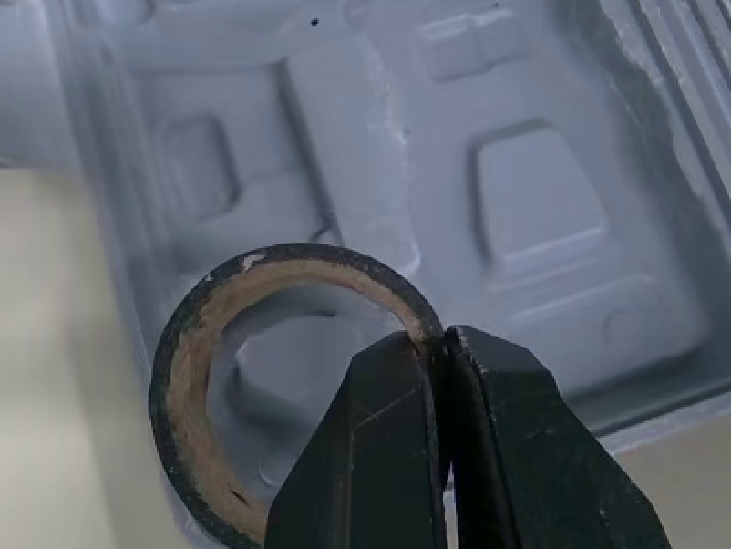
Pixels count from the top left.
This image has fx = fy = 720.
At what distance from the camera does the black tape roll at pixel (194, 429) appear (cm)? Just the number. 9.0
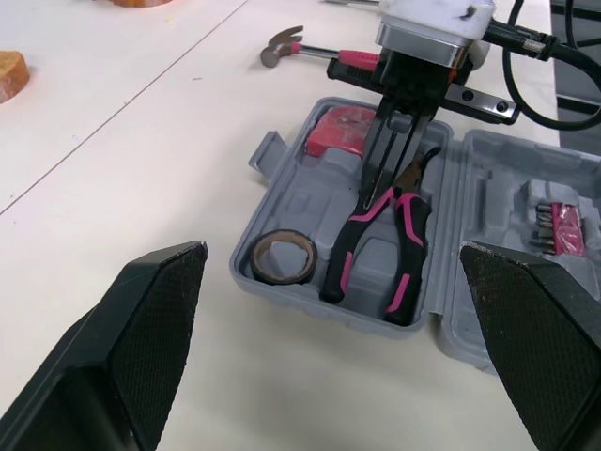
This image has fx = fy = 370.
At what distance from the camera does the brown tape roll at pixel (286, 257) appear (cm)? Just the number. 23.7
